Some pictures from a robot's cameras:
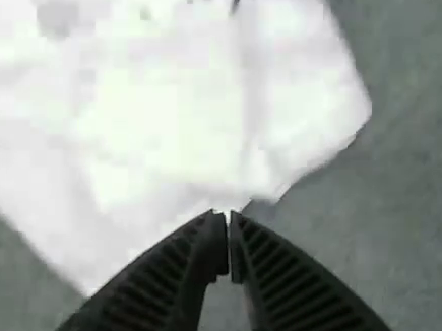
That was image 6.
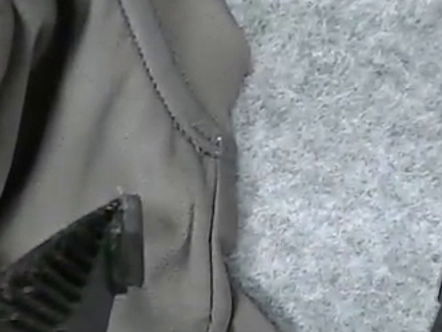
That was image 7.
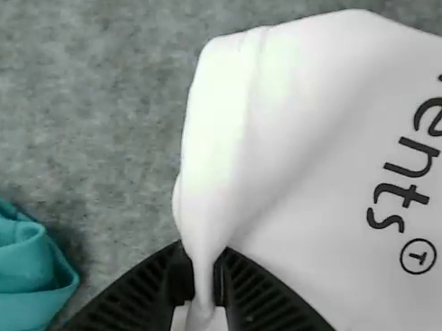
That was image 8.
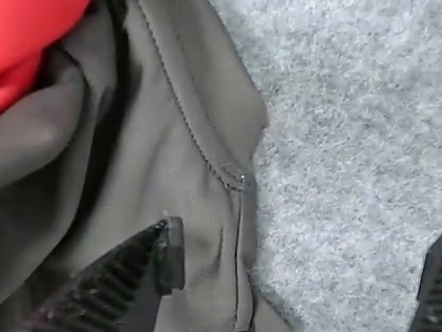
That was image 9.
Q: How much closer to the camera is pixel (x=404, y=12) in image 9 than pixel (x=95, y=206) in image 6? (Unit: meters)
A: 0.064 meters.
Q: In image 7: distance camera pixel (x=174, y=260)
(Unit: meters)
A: 0.157 meters.
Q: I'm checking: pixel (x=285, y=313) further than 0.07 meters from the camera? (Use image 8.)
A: Yes.
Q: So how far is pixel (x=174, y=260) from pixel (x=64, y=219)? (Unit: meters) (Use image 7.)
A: 0.032 meters.
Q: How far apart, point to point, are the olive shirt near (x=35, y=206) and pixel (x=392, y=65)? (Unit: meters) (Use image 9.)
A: 0.115 meters.
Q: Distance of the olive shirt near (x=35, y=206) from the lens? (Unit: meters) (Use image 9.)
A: 0.120 meters.
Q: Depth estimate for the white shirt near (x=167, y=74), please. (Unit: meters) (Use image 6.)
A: 0.199 meters.
